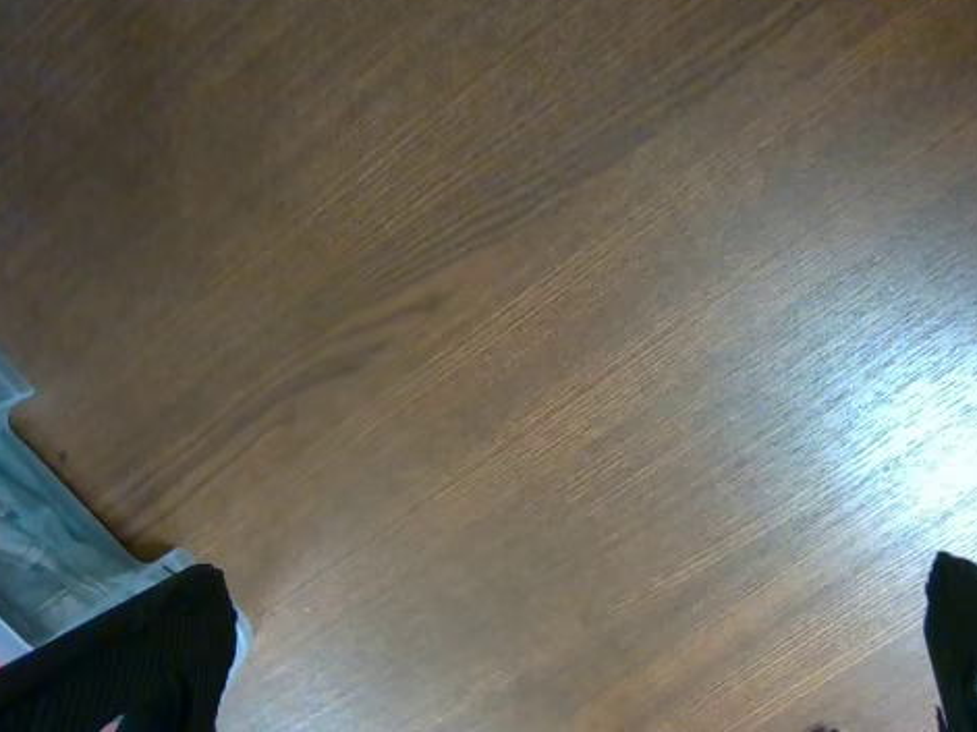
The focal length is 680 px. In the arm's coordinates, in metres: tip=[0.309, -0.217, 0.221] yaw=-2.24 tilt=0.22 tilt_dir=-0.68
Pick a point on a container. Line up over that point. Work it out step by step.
Container: pixel (11, 565)
Spot straight below the gripper: (552, 328)
Gap right in the image ≈ -0.264 m
Gap up in the image ≈ -0.116 m
Image right, in the arm's axes = (cos(yaw), sin(yaw)) = (cos(-2.24), sin(-2.24)) = (-0.620, -0.784)
Image up, in the arm's axes = (-sin(yaw), cos(yaw)) = (0.784, -0.620)
Move = gap right · image right + gap up · image up = -0.264 · (-0.620, -0.784) + (-0.116) · (0.784, -0.620) = (0.073, 0.279) m
New position = tip + move = (0.309, -0.217) + (0.073, 0.279) = (0.382, 0.062) m
Distance to move = √(0.073² + 0.279²) = 0.288 m
Already lined up (within 0.02 m)? 0.288 ≥ 0.02, so no
